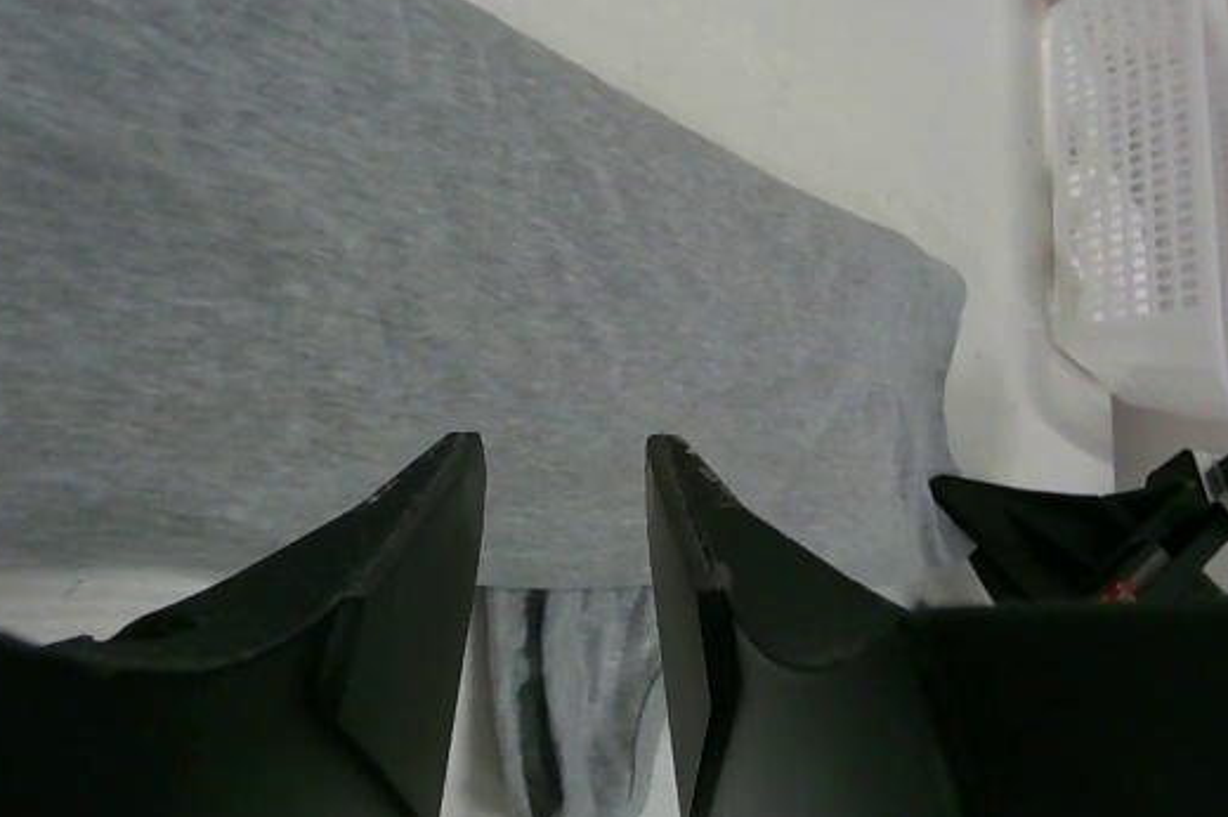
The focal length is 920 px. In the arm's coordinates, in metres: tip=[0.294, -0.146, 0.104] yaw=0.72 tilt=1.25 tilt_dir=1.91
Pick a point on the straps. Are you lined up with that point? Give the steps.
Straps: at (572, 697)
Where the gripper would land if it went straight down: (279, 480)
Gap right in the picture ≈ 0.097 m
Gap up in the picture ≈ -0.058 m
Picture right, in the arm's axes = (cos(yaw), sin(yaw)) = (cos(0.72), sin(0.72)) = (0.752, 0.659)
Picture up, in the arm's axes = (-sin(yaw), cos(yaw)) = (-0.659, 0.752)
Move = gap right * picture right + gap up * picture up = 0.097 * (0.752, 0.659) + (-0.058) * (-0.659, 0.752) = (0.111, 0.020) m
Goal = tip + move = (0.294, -0.146) + (0.111, 0.020) = (0.405, -0.126) m
Distance to move = sqrt(0.111^2 + 0.020^2) = 0.113 m
Lined up (within 0.02 m)? 0.113 >= 0.02, so no
